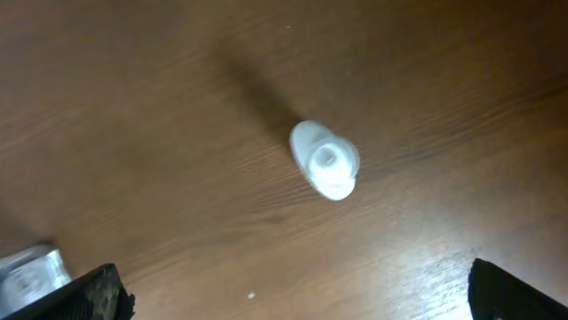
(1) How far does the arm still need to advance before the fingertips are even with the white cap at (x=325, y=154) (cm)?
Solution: 11.8 centimeters
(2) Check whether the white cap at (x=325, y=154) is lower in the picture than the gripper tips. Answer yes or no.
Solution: no
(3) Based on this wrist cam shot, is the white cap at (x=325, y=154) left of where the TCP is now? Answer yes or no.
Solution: no
